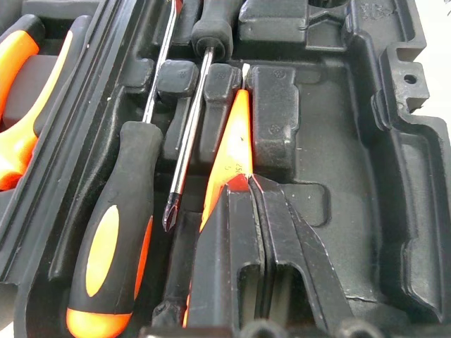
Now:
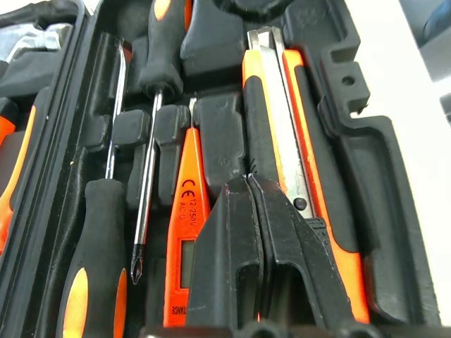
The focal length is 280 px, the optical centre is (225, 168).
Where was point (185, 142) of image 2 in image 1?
[234, 104]
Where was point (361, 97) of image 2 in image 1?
[421, 97]
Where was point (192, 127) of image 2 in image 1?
[243, 91]
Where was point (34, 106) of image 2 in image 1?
[70, 31]
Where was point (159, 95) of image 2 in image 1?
[210, 52]
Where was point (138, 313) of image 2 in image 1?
[159, 262]
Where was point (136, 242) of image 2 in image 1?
[172, 191]
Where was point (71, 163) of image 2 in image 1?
[108, 98]
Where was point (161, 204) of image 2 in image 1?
[200, 159]
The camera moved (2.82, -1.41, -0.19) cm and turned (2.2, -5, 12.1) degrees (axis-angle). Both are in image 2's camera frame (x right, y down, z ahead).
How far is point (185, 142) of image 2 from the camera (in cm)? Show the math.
Match in image 1: (234, 104)
Lens distortion: small
Without the rotation = (234, 104) rotated by (-2.2, 5, -12.1) degrees = (246, 112)
Disparity in x = 246 - 185 = 61 px
Pixels from centre = 246 - 225 = 21 px
Depth = (focal length × move right - pixels from centre × move ahead) / disparity = (280 × 2.82 - 21 × (-0.19)) / 61 = (789.6 - (-3.99)) / 61 = 793.59 / 61 = 13.0 cm
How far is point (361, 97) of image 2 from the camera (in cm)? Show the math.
Match in image 1: (421, 97)
Lens distortion: small
Without the rotation = (421, 97) rotated by (-2.2, 5, -12.1) degrees = (437, 60)
Disparity in x = 437 - 361 = 76 px
Pixels from centre = 437 - 225 = 212 px
Depth = (focal length × move right - pixels from centre × move ahead) / disparity = (280 × 2.82 - 212 × (-0.19)) / 76 = (789.6 - (-40.28)) / 76 = 829.88 / 76 = 10.9 cm
